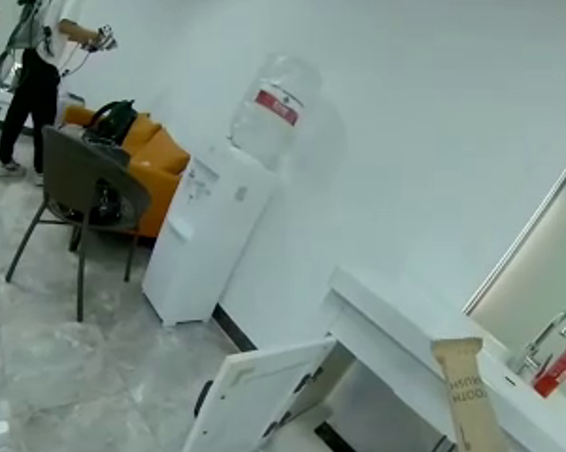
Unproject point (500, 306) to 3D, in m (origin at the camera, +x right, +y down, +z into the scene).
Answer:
(0.799, 0.258, 0.821)

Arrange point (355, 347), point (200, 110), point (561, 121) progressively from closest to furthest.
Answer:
1. point (355, 347)
2. point (561, 121)
3. point (200, 110)

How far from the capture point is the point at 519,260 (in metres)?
0.824

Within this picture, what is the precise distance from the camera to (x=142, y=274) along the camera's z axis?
1705 millimetres

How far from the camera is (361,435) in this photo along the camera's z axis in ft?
2.953

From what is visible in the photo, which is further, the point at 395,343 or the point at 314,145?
the point at 314,145

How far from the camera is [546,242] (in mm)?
779

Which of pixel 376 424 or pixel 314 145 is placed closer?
pixel 376 424

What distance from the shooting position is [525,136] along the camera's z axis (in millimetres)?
815

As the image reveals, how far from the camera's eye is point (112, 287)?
4.753 feet

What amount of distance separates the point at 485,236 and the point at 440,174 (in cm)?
29.0

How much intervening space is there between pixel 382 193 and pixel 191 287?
3.166ft

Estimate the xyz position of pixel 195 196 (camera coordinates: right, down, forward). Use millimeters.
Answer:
(-382, -134, 1328)

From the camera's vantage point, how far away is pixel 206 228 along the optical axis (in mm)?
1298

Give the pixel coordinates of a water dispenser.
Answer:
(227, 219)

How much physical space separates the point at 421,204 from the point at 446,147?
24.2 centimetres

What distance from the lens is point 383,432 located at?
84.8 centimetres

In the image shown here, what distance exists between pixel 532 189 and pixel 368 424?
1.099 meters
